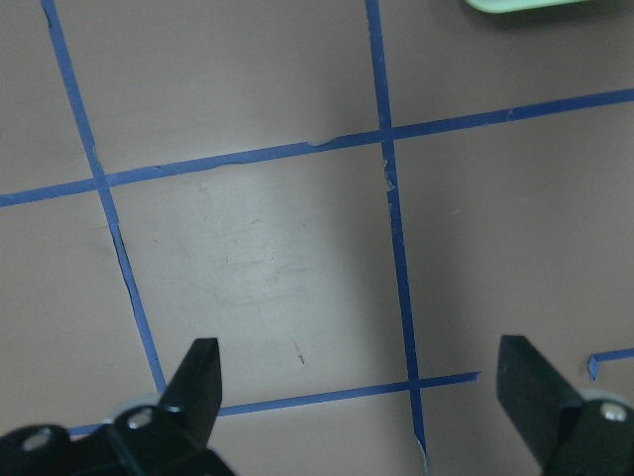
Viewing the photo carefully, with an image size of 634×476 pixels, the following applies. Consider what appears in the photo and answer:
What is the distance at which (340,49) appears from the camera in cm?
35.7

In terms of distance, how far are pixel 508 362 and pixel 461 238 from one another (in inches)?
10.86

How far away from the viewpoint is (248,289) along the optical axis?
1.352 feet

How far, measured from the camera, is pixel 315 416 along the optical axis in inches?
17.83

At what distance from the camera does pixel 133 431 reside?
0.308 ft

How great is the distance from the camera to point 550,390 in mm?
111

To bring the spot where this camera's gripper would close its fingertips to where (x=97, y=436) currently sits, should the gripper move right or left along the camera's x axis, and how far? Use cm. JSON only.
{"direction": "left", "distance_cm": 6.1}

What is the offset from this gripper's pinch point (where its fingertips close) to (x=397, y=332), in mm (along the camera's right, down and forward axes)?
(55, 50, 268)

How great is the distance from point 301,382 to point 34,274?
0.850ft

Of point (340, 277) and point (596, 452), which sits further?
point (340, 277)

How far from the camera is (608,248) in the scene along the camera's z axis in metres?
0.41

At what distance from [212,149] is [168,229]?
80mm

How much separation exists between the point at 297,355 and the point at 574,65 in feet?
1.10

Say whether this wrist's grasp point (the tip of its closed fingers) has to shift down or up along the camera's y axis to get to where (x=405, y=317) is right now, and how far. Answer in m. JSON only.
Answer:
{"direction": "down", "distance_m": 0.035}

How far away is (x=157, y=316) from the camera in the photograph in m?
0.42

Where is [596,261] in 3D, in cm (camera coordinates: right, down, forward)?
(24.0, 2.2, 40.9)

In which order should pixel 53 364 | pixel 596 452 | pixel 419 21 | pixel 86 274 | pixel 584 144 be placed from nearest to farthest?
pixel 596 452, pixel 419 21, pixel 584 144, pixel 86 274, pixel 53 364

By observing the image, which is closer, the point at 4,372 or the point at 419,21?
the point at 419,21

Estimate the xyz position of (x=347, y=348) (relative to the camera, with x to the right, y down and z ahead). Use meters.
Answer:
(0.021, 0.104, 0.431)

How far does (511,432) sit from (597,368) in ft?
0.34

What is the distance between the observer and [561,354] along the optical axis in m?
0.44

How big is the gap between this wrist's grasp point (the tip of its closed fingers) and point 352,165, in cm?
24.4

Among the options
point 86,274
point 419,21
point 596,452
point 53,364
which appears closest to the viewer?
point 596,452

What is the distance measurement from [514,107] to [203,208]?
26.7cm

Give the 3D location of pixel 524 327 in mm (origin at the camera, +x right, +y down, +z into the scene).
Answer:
(184, 84, 428)

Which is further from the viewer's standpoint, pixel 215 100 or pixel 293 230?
pixel 293 230

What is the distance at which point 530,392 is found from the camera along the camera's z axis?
4.75 inches
